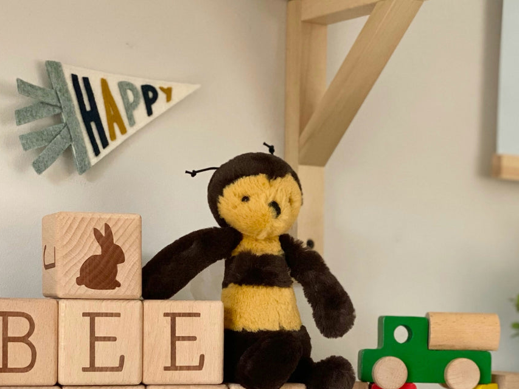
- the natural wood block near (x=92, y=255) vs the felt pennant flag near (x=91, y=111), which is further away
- the felt pennant flag
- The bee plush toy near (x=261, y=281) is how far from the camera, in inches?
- 25.1 in
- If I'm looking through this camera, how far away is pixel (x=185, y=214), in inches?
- 29.4 in
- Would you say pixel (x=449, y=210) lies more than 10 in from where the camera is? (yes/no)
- yes
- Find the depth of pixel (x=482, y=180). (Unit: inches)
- 34.7 in
